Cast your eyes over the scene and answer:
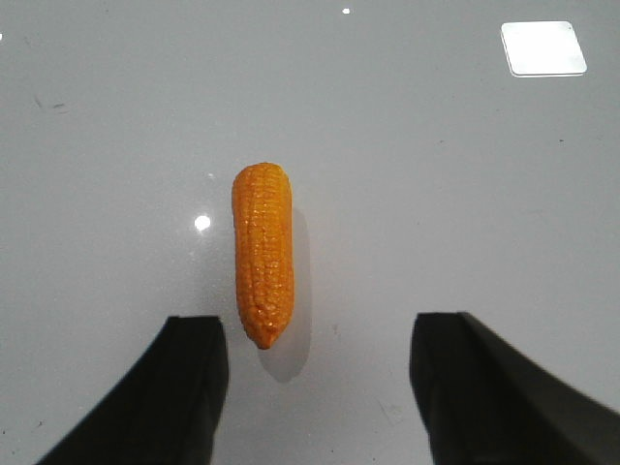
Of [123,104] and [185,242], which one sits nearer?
[185,242]

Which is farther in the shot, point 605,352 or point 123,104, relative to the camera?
point 123,104

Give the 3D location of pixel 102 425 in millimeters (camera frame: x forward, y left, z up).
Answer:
(79, 33, -33)

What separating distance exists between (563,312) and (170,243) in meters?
0.29

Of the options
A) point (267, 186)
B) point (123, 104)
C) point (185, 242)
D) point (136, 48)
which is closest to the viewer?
point (267, 186)

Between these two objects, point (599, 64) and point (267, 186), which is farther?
point (599, 64)

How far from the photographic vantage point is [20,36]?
1.626 feet

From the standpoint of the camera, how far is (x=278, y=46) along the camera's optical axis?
0.47 metres

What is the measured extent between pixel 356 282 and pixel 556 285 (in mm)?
141

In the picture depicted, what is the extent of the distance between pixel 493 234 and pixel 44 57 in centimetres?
45.3

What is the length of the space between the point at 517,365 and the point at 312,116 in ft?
1.19

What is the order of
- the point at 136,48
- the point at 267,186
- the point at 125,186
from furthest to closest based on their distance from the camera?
the point at 136,48, the point at 125,186, the point at 267,186

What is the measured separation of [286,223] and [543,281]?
0.617 ft

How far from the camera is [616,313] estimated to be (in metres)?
0.33

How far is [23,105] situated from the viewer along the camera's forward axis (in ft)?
1.47

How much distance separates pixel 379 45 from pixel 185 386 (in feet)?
1.45

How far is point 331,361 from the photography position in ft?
1.05

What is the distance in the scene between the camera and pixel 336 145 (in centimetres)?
41.0

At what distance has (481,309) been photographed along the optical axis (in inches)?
13.14

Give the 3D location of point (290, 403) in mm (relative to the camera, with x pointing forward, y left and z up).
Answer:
(308, 11, -117)

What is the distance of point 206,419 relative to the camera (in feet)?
0.31

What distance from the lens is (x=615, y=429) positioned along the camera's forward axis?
0.07 m

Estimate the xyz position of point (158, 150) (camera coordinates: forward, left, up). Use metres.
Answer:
(0.414, 0.128, 0.061)
